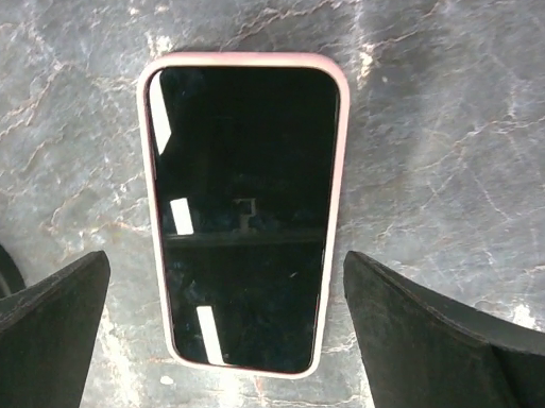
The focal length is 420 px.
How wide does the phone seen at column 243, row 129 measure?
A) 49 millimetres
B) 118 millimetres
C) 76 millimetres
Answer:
C
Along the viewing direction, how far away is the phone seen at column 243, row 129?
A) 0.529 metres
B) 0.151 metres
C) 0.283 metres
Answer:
B
